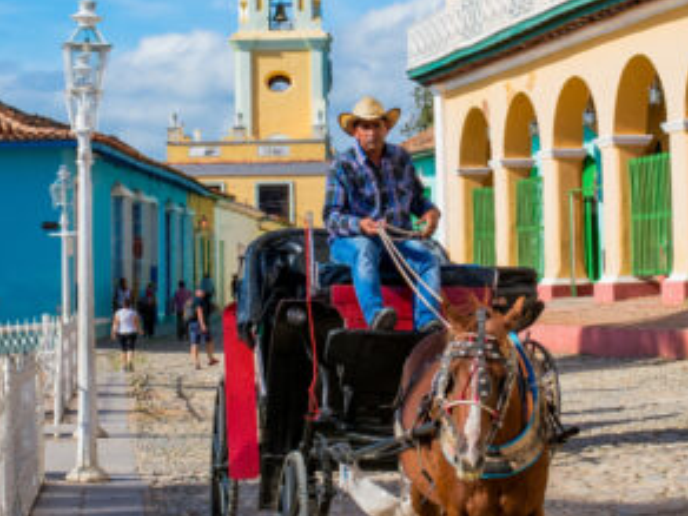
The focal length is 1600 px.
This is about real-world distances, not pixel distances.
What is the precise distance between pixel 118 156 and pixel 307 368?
26.0m

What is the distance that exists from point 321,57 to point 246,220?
21.8 ft

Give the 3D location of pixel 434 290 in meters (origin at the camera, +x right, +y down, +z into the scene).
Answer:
(0.39, 0.14, 6.94)

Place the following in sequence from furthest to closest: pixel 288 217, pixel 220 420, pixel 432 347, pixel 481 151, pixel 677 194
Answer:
pixel 288 217 → pixel 481 151 → pixel 677 194 → pixel 220 420 → pixel 432 347

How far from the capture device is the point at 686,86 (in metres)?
20.3

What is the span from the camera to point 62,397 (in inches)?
729

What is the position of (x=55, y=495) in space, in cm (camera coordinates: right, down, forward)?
(-199, 164, 1138)

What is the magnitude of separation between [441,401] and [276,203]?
5746 cm

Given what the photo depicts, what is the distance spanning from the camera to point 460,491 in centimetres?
559

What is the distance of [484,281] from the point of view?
7317 mm

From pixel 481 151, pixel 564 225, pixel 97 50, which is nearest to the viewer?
pixel 97 50

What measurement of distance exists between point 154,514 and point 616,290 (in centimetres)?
1296

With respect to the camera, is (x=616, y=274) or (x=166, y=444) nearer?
(x=166, y=444)

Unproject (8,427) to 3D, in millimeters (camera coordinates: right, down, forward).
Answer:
(-1761, 891, 8663)

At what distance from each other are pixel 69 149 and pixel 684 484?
2291 cm

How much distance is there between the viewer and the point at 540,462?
5.61 meters

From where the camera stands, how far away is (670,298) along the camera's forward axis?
20502mm

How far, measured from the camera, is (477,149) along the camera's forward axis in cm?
2930

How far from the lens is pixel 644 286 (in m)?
22.2

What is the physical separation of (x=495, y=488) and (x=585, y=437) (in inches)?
292

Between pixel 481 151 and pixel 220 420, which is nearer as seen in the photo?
pixel 220 420

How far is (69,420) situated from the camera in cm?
1817

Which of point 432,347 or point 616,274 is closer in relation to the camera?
point 432,347
